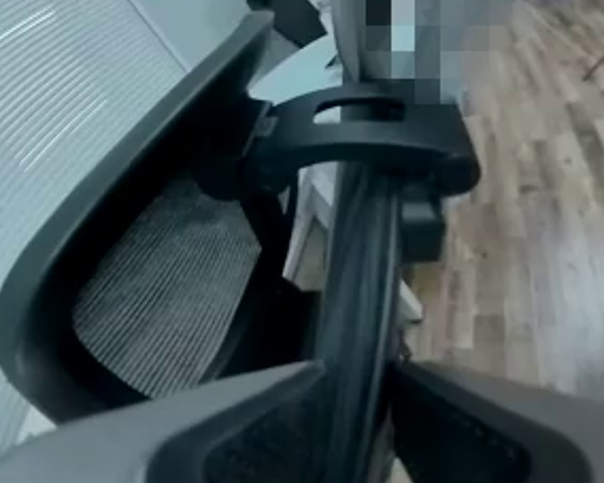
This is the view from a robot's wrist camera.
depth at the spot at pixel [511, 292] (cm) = 106
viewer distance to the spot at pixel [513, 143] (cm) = 140
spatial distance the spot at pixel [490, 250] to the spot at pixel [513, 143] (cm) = 66
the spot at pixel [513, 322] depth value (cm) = 100
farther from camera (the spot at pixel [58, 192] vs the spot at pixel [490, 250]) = spot at pixel [490, 250]
